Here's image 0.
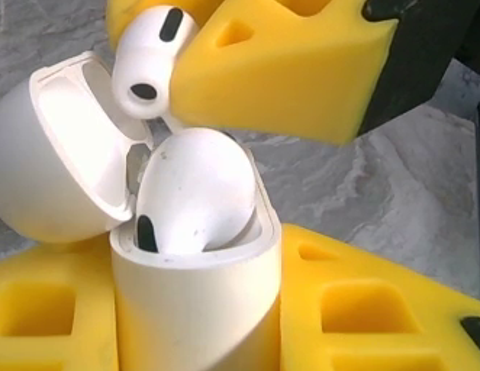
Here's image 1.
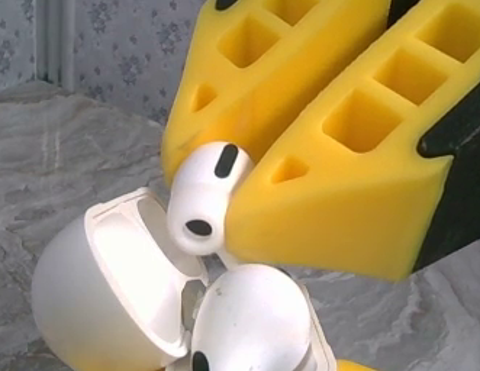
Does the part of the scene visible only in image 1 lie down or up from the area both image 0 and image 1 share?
Up.

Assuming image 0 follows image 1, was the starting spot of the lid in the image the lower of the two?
Yes.

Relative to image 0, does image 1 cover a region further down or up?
Up.

